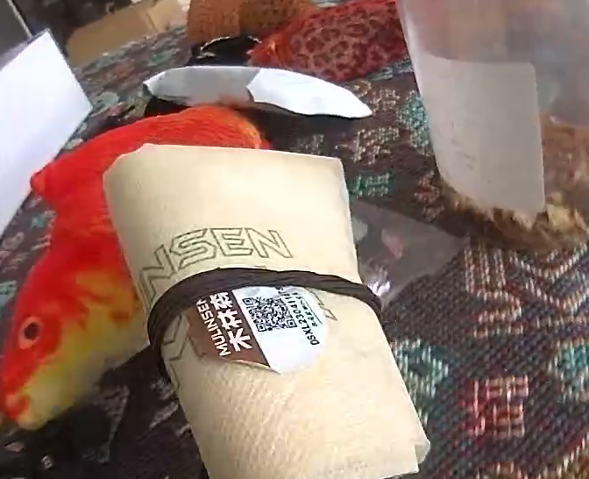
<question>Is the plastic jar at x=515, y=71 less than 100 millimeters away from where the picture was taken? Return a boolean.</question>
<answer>false</answer>
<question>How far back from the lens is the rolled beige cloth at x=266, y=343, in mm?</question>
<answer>111 millimeters</answer>
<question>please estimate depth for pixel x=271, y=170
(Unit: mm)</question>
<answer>155 millimeters</answer>
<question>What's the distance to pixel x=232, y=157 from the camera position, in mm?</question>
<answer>153 millimeters</answer>
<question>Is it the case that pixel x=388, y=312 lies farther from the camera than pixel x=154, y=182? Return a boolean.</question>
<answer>true</answer>
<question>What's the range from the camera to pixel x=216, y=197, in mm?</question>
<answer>139 millimeters</answer>
